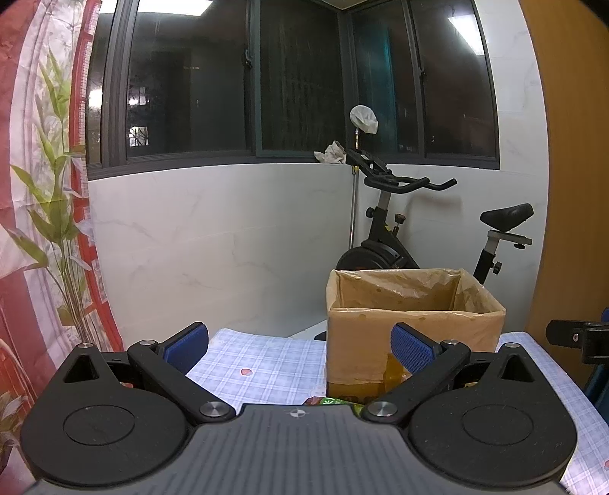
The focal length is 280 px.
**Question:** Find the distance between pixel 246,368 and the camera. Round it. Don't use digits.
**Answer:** Sixty centimetres

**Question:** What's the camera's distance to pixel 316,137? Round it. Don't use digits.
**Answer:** One hundred sixty-eight centimetres

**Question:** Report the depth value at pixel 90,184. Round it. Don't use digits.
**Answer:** Eighty-two centimetres

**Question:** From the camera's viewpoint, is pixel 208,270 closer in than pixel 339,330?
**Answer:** Nope

